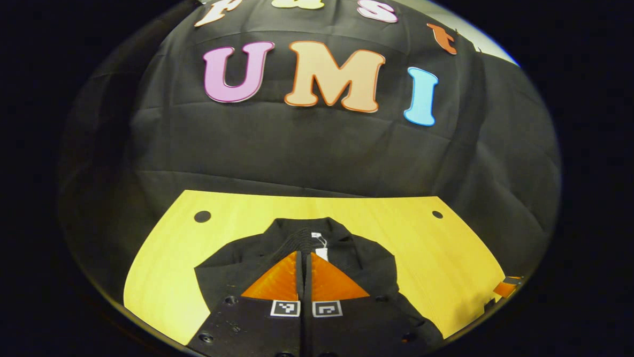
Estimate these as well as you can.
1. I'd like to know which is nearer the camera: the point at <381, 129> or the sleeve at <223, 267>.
the sleeve at <223, 267>
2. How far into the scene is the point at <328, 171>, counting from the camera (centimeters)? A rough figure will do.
65 cm
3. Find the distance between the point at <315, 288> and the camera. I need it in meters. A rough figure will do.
0.08 m
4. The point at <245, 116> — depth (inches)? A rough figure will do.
21 in
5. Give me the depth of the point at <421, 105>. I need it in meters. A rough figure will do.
0.51 m
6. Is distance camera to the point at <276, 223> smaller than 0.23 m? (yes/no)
no
